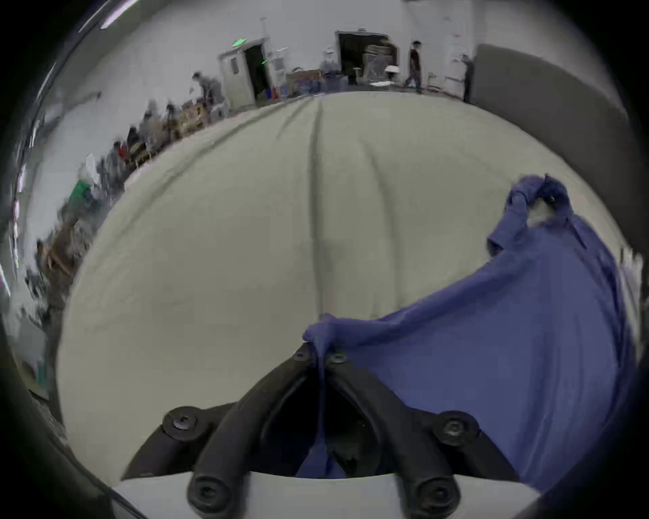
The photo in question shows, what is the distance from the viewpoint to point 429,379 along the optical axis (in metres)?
0.144

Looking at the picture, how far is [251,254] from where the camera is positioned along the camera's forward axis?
0.570 ft

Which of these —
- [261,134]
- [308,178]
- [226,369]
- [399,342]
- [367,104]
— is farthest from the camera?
[367,104]

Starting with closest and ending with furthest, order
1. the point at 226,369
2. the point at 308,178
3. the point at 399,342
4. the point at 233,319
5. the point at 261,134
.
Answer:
the point at 226,369, the point at 233,319, the point at 399,342, the point at 308,178, the point at 261,134

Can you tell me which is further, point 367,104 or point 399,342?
point 367,104

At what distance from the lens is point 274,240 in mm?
180

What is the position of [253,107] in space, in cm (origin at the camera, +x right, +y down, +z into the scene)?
(-202.9, -438.7, 411.1)

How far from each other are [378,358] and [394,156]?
0.273m

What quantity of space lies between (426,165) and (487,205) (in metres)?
0.105

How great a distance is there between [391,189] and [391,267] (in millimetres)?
105

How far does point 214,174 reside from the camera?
300mm

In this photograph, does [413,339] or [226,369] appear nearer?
[226,369]

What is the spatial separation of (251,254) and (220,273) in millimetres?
36

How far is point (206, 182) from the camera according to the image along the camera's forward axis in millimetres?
286

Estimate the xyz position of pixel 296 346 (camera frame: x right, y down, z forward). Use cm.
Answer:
(-2.0, 6.0, 12.5)

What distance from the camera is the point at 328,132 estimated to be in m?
0.339

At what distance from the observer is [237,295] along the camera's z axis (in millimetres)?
153

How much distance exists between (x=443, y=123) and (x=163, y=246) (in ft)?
2.231

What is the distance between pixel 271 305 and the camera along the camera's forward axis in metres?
0.145

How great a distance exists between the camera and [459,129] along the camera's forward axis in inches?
14.00

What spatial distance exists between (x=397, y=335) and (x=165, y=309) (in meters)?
0.237

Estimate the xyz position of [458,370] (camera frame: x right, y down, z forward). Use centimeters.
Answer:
(13.4, 11.1, 14.2)

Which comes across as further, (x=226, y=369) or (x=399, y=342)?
(x=399, y=342)
